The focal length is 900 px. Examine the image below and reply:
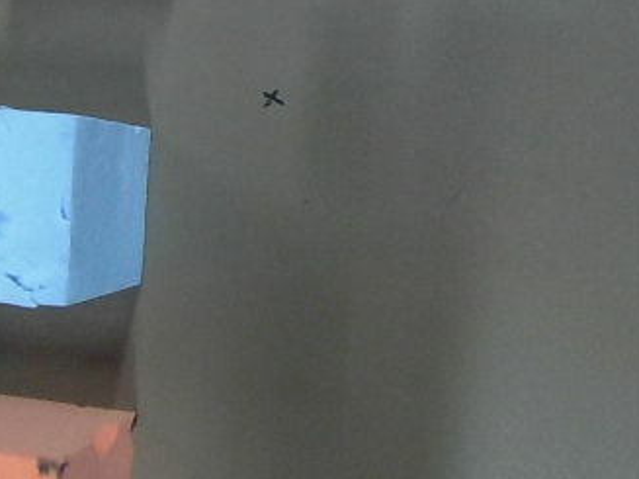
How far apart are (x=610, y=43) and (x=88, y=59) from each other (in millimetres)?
196

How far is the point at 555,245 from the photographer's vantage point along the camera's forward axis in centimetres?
32.3

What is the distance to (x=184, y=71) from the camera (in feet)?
1.131

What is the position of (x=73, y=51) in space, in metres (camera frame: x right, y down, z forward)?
(-0.093, -0.072, 0.352)

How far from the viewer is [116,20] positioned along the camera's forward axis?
1.143 feet

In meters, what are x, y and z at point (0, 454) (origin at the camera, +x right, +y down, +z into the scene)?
(-0.098, 0.066, 0.301)

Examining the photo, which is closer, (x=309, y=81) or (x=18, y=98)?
(x=309, y=81)

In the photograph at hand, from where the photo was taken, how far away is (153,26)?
346mm

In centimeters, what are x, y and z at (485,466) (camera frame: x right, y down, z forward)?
(6.1, 8.3, 33.3)

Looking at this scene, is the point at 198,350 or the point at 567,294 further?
the point at 198,350

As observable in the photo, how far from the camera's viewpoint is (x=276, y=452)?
34.7cm

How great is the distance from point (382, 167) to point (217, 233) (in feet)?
0.218

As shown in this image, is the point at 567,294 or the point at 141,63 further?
the point at 141,63

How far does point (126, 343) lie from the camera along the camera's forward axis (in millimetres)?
356

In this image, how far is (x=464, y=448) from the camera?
33.4cm

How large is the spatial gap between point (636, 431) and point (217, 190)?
17.7 cm

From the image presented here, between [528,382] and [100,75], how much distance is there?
7.75 inches

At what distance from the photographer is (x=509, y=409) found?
330 mm

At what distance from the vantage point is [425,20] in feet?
1.069

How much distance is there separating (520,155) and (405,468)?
0.401ft

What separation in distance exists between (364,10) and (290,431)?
15.8 centimetres
